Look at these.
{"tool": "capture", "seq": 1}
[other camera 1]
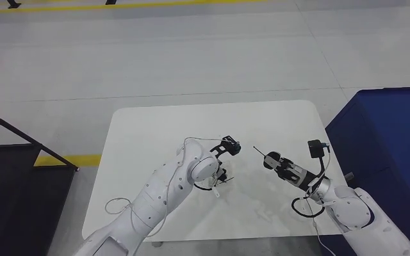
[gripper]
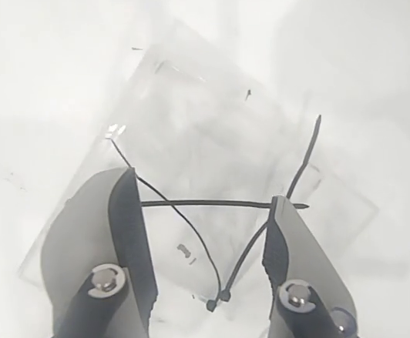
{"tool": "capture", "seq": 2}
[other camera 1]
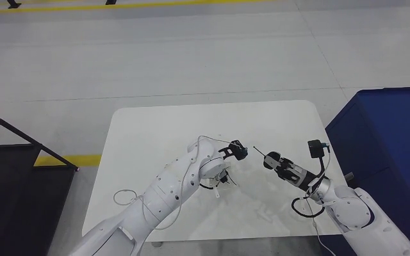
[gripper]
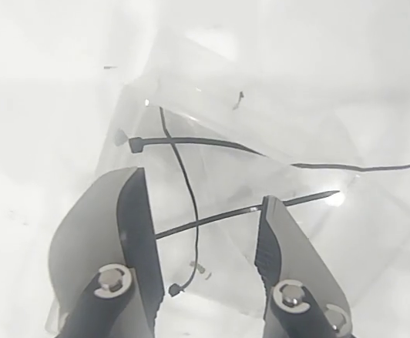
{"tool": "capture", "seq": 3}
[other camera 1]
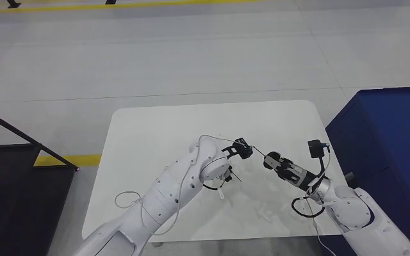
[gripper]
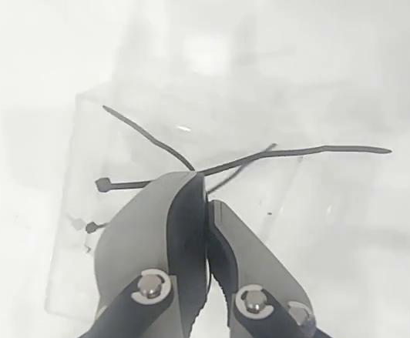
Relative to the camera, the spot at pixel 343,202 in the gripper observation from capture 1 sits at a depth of 17.0 centimeters.
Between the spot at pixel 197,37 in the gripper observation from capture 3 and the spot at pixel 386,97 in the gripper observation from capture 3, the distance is 8.3 centimeters.
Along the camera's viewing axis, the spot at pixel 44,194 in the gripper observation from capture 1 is 16.4 centimeters out.
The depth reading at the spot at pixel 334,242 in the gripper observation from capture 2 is 15.8 centimeters.
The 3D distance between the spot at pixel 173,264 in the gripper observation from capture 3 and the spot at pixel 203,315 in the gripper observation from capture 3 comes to 12.4 centimeters.
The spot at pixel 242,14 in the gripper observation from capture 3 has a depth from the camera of 14.9 centimeters.
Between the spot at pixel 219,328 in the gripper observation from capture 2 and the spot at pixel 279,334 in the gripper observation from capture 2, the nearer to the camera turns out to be the spot at pixel 279,334 in the gripper observation from capture 2.
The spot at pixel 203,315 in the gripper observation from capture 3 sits 20.0 centimeters from the camera.
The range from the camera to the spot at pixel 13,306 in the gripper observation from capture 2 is 17.8 centimeters.
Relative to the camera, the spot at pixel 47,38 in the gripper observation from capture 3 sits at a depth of 15.4 centimeters.
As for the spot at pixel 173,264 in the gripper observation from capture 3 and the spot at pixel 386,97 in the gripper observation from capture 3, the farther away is the spot at pixel 386,97 in the gripper observation from capture 3.
